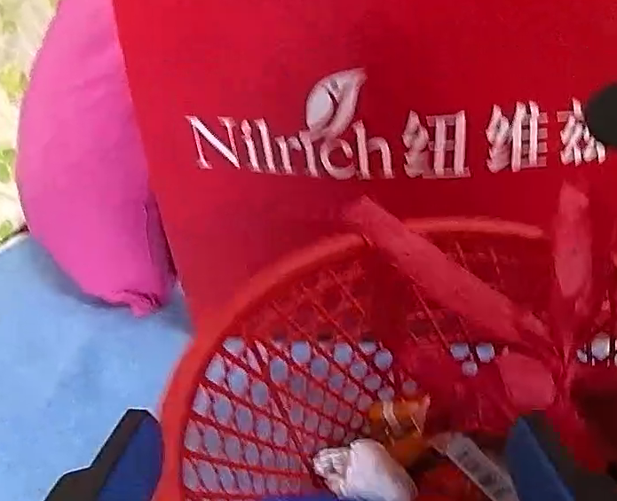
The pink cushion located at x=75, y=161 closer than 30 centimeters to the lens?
nope
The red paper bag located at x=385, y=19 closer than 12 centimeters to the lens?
nope
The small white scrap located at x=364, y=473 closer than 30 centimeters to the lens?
yep
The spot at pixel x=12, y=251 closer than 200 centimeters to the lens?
yep
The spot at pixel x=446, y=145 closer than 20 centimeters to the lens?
nope
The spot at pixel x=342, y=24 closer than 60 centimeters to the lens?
yep
